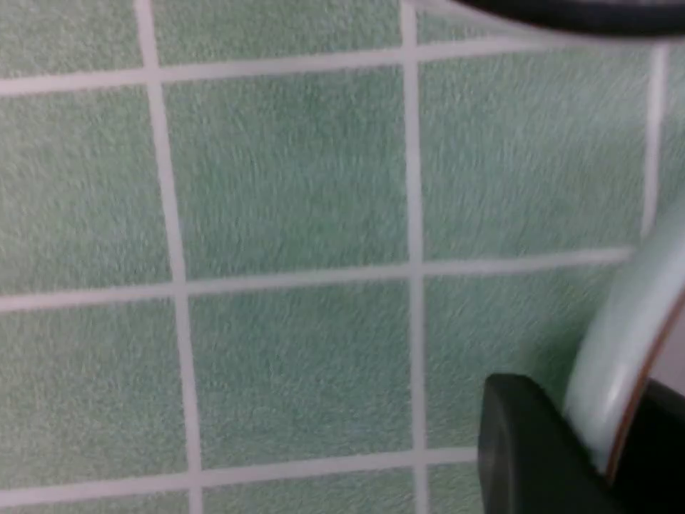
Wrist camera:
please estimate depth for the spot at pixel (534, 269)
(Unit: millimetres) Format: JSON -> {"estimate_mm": 134}
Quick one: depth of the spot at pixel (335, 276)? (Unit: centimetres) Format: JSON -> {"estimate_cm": 13.0}
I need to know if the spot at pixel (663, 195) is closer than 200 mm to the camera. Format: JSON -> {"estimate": true}
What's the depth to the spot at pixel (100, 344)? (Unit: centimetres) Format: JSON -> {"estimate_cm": 12.8}
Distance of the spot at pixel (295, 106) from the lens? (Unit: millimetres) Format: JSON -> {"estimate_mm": 123}
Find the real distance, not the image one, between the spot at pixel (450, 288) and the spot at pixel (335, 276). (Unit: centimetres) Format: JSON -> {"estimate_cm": 2.4}
